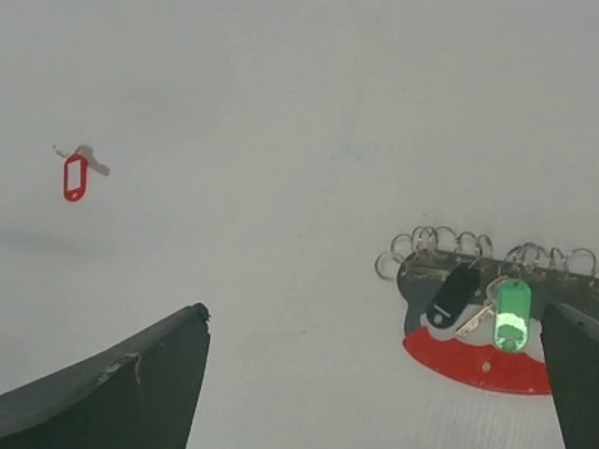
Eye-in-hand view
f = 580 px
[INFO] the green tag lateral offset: right: 9 cm
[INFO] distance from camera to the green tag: 38 cm
